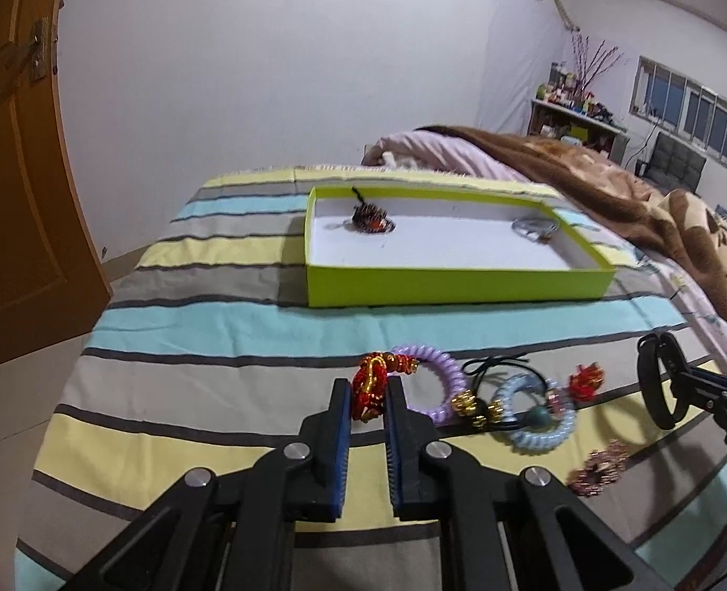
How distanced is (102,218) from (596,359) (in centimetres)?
144.2

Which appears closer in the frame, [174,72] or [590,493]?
[590,493]

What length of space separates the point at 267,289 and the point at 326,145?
1.281 metres

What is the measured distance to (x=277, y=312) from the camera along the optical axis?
0.217 m

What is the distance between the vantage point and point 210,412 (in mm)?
154

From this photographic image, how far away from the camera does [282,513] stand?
0.176 feet

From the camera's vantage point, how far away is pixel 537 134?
1.997 metres

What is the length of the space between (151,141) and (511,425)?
51.23 inches

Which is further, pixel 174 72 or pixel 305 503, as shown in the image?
pixel 174 72

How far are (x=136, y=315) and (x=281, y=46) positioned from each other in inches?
48.56

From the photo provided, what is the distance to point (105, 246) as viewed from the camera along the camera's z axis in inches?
39.01

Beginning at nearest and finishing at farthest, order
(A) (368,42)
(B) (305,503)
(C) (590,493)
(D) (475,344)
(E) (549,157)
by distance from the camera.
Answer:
(B) (305,503) → (C) (590,493) → (D) (475,344) → (E) (549,157) → (A) (368,42)

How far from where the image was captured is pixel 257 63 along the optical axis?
37.31 inches

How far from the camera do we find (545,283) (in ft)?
0.760

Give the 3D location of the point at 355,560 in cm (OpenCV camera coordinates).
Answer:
(-0.3, 11.0, 10.3)

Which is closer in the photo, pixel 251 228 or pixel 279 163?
pixel 251 228

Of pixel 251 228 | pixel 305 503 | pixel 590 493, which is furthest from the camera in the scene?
pixel 251 228

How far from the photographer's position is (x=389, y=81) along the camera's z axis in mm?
1287

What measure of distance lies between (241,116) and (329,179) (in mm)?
925

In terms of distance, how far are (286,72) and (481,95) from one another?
122.9cm

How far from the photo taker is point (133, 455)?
12.4cm

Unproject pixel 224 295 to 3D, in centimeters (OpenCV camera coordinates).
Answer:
(-10.3, 0.0, 22.5)

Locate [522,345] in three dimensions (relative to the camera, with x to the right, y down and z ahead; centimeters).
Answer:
(11.2, 3.5, 20.8)
